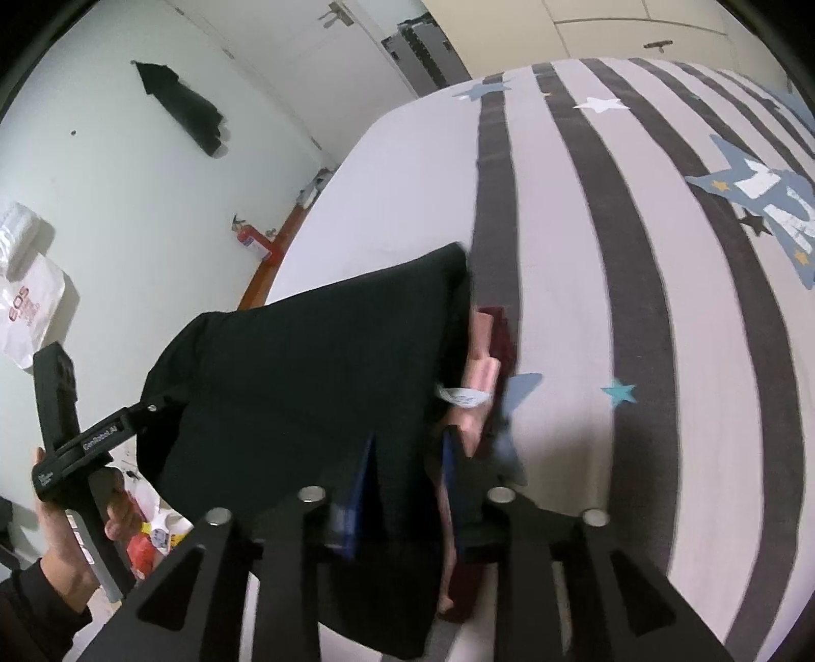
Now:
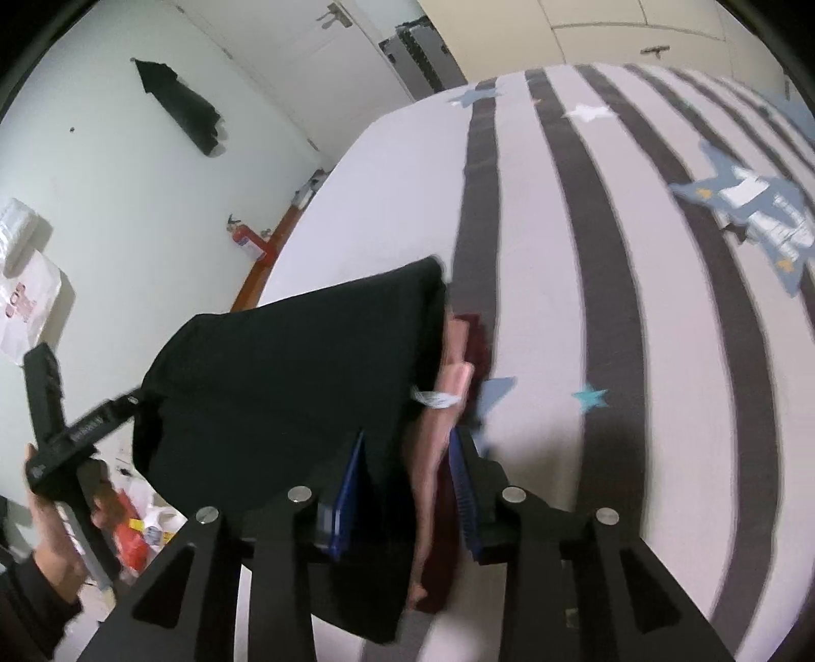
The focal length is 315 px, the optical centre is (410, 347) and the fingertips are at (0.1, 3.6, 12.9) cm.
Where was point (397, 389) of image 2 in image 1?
[420, 386]
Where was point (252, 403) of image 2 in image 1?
[262, 405]
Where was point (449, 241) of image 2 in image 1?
[466, 234]
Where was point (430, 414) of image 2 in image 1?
[457, 413]
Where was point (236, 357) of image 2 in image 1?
[243, 357]
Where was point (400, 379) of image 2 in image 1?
[423, 376]
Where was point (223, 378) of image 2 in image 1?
[230, 379]
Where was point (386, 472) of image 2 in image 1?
[410, 474]
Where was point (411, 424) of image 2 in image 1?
[436, 424]
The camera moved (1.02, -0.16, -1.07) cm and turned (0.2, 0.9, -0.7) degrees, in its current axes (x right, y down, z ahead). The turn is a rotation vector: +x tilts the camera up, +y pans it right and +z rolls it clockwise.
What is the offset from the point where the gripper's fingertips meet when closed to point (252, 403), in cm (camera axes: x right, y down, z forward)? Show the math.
Match in image 1: (262, 405)
Lens distortion: too large to triangulate
Estimated depth ≈ 19.5 cm
Right of the camera ≈ -10.8 cm
Down from the camera ≈ 3.9 cm
Offset = (right, down, depth) − fingertips = (-10.8, 3.9, 19.5) − (0.1, 3.6, 12.9) = (-10.9, 0.3, 6.6) cm
Between the fingers? no
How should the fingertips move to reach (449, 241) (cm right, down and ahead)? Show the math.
Match in image 1: (466, 234)
Lens distortion: too large to triangulate
Estimated depth ≈ 27.6 cm
Right of the camera ≈ 3.6 cm
Down from the camera ≈ -9.8 cm
Offset = (right, down, depth) − fingertips = (3.6, -9.8, 27.6) − (0.1, 3.6, 12.9) = (3.5, -13.4, 14.7) cm
Between the fingers? no
